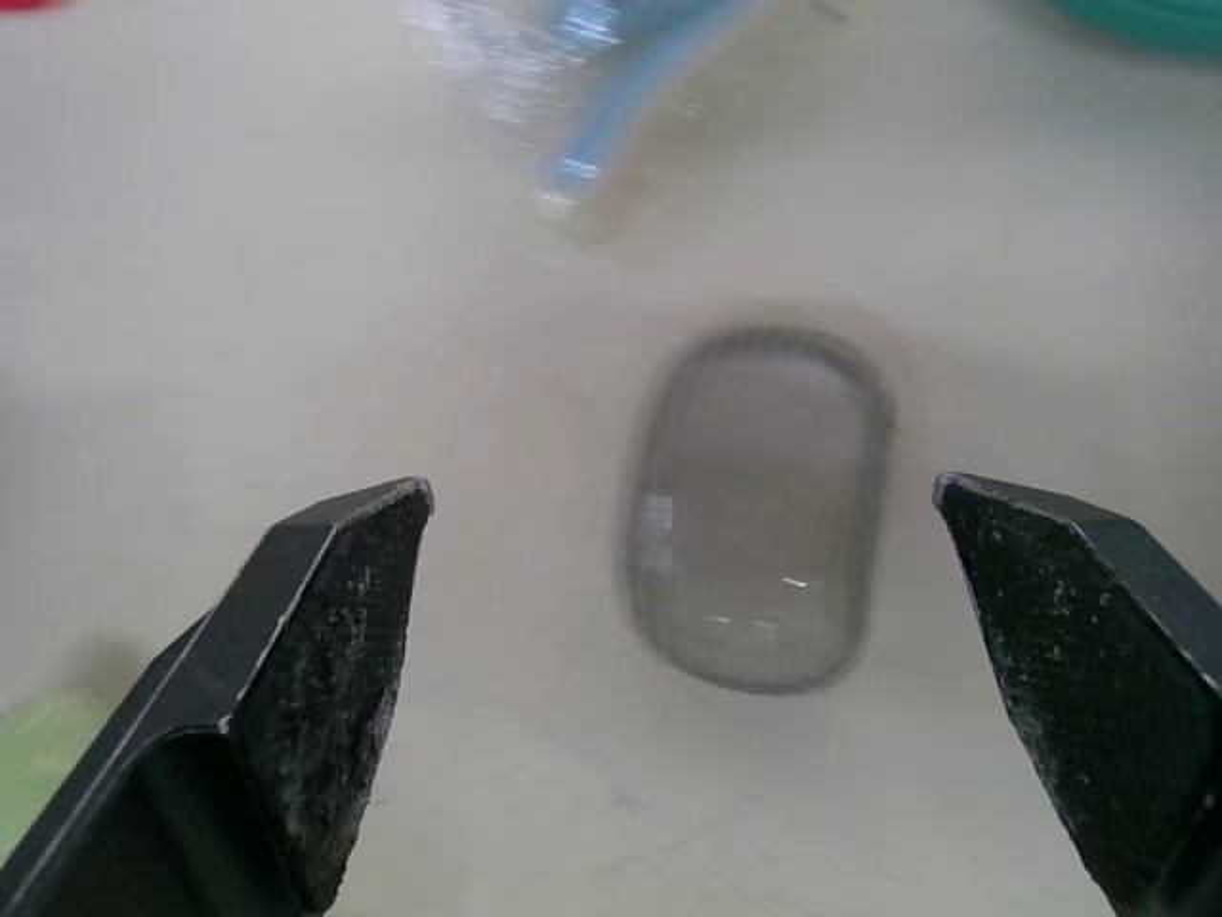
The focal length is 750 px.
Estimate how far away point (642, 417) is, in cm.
16.6
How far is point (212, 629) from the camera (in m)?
0.06
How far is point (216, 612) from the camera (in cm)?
6.3
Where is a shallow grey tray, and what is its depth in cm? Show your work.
Position in the image: (795, 564)
Edge pixels: (731, 687), (780, 329)
Apparent size = √((780 − 731)² + (687 − 329)²) = 361 px
True size ≈ 7.4 cm
Depth = focal length × true size / apparent size = 750 × 7.4 / 361 = 15.4 cm
